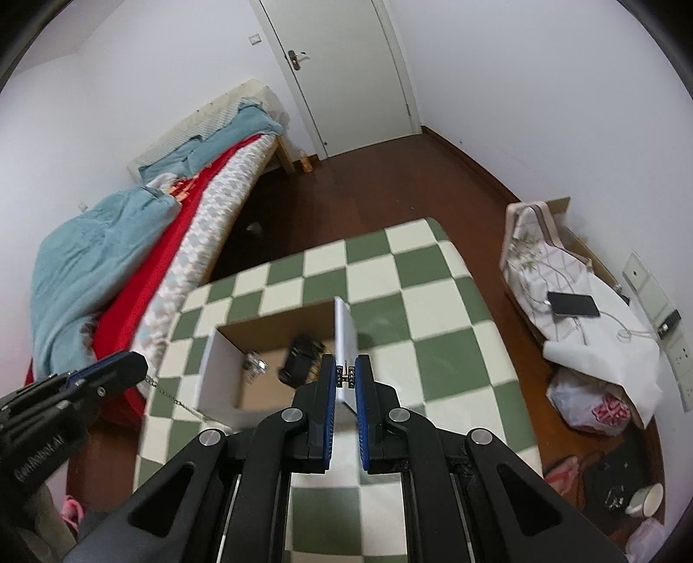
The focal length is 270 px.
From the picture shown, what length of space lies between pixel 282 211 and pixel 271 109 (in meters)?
0.919

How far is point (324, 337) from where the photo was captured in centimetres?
33.8

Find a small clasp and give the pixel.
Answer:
(345, 375)

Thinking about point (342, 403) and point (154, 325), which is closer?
point (342, 403)

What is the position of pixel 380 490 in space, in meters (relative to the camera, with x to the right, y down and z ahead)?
(0.034, 0.189, 0.206)

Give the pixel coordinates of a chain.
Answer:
(173, 397)

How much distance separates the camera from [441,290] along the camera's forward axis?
339 millimetres

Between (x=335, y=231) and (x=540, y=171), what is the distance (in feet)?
3.209

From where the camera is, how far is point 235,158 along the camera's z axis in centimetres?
125.6

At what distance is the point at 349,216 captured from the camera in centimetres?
135.9

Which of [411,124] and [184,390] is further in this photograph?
[411,124]

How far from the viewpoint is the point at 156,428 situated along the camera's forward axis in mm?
318

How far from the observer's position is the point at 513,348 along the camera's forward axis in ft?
2.169

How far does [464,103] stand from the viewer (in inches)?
40.84

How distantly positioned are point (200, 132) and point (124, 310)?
192.2 cm

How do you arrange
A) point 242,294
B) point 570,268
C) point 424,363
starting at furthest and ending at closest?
point 570,268 > point 242,294 > point 424,363

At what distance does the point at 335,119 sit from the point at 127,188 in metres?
2.143

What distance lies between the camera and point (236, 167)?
44.49 inches

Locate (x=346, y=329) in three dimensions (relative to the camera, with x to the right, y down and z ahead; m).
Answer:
(0.002, 0.036, 0.277)
